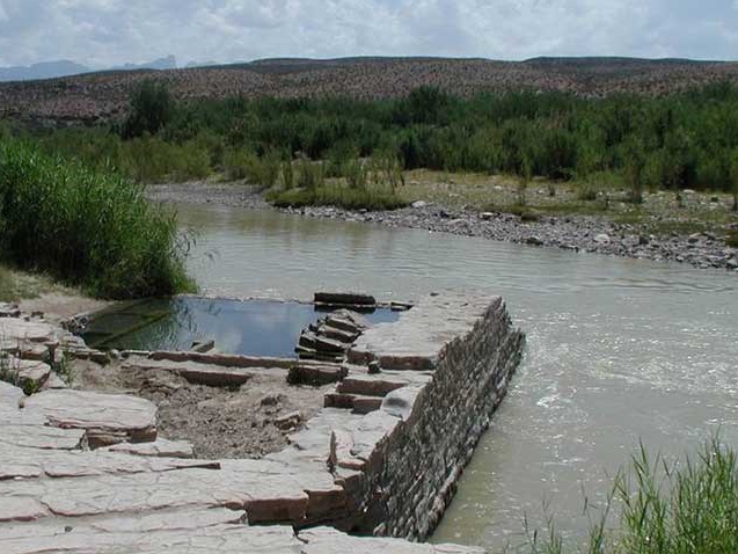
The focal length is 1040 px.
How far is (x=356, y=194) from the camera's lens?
82.0 ft

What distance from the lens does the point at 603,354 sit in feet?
36.3

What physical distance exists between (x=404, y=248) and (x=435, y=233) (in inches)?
91.7

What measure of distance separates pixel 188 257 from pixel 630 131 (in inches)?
681

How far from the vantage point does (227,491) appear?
4.87 meters

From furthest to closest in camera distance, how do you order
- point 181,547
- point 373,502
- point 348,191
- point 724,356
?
1. point 348,191
2. point 724,356
3. point 373,502
4. point 181,547

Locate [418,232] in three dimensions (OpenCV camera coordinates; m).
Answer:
(1.01, -0.90, 21.19)

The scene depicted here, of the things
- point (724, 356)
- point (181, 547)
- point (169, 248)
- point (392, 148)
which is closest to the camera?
point (181, 547)

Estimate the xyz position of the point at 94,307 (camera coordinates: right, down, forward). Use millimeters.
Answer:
(-3209, 359, 12160)

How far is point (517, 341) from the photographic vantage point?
37.2ft

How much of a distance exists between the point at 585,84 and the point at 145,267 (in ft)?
161

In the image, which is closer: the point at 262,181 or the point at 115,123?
the point at 262,181

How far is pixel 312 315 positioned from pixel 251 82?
57138 mm

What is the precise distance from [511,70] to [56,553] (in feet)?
216

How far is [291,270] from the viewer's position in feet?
52.6

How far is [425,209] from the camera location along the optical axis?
23520 millimetres

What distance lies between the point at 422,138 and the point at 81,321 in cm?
2204

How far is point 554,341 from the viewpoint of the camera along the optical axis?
11764 mm

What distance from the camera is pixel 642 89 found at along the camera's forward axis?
51.6 meters

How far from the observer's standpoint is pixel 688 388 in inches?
386

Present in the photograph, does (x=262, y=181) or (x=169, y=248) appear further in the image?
(x=262, y=181)

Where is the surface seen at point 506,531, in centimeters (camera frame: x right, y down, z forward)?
(88, 163, 670)
